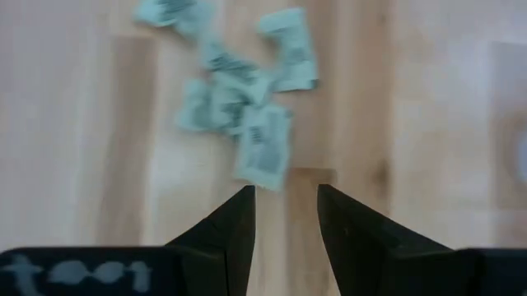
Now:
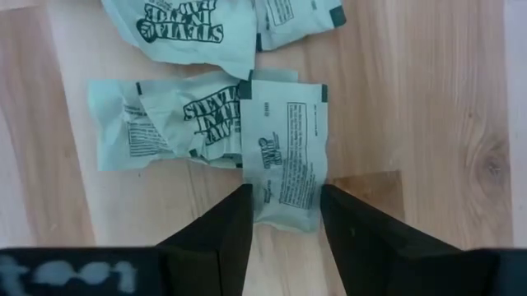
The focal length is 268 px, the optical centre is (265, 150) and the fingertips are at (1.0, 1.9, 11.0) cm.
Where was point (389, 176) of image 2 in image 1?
[327, 172]
